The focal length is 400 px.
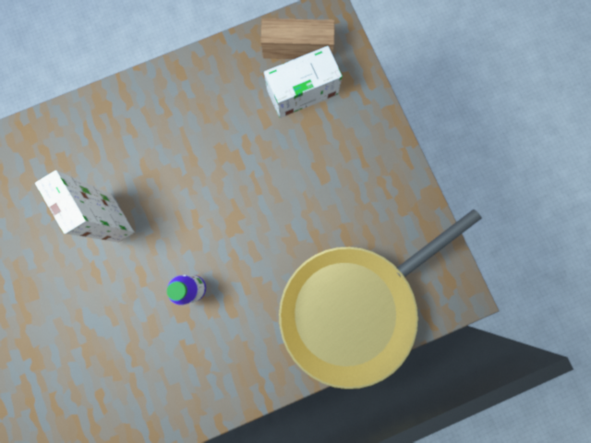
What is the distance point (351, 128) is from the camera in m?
0.777

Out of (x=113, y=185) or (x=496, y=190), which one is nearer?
(x=113, y=185)

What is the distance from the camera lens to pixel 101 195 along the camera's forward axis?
70.6cm

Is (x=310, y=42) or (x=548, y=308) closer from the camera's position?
(x=310, y=42)

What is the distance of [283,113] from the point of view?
0.768 meters

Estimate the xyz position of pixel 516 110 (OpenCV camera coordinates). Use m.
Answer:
(0.908, -0.457, 1.634)

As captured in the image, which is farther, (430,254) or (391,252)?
(391,252)

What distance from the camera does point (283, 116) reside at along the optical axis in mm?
779

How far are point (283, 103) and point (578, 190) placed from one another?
1445mm

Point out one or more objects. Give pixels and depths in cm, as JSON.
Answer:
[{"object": "block", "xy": [295, 37], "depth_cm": 74.0}, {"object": "bottle", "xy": [186, 289], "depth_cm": 64.3}, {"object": "box", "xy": [303, 81], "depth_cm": 71.1}, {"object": "pan", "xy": [355, 312], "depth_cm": 72.9}]

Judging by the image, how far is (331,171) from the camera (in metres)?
0.767

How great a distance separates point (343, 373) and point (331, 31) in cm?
62.3

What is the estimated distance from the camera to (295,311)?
730mm

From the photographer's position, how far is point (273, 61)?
31.34 inches

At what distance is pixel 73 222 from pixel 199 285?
0.736 ft

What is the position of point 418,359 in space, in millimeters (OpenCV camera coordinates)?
(267, 299, 863)

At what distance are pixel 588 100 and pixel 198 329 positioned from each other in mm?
1797

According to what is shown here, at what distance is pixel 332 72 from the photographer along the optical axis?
713 mm
